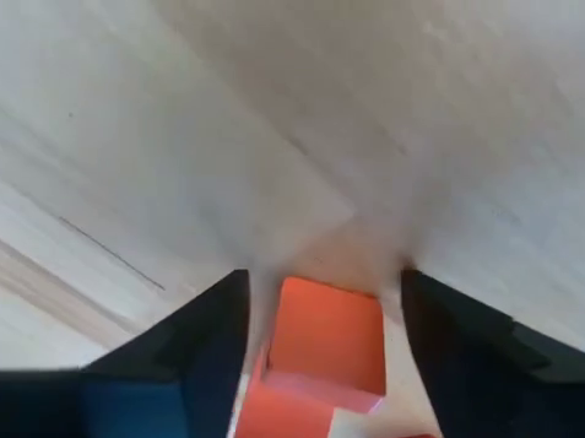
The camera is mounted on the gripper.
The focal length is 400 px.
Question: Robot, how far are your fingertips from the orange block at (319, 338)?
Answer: approx. 17 mm

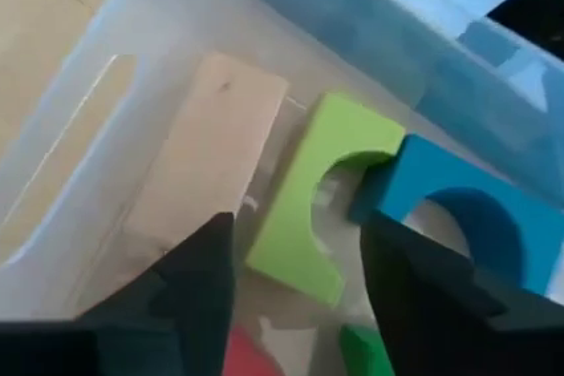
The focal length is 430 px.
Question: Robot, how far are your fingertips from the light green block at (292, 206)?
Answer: approx. 18 mm

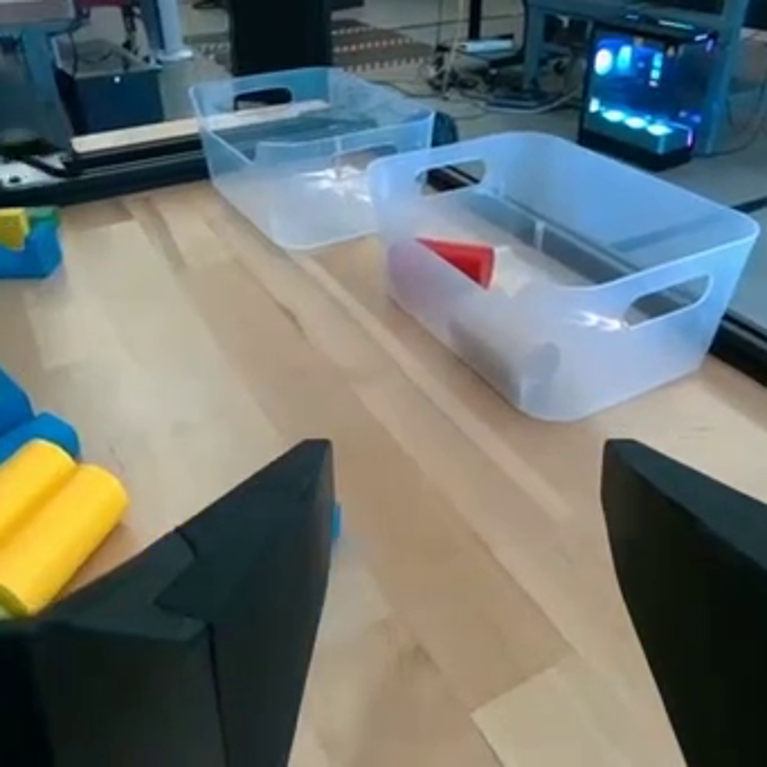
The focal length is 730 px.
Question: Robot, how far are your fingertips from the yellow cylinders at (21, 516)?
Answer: approx. 242 mm

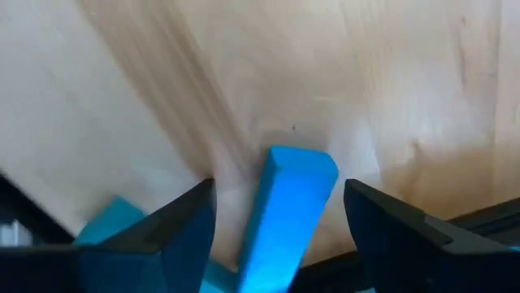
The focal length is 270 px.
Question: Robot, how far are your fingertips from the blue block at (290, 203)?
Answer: approx. 11 mm

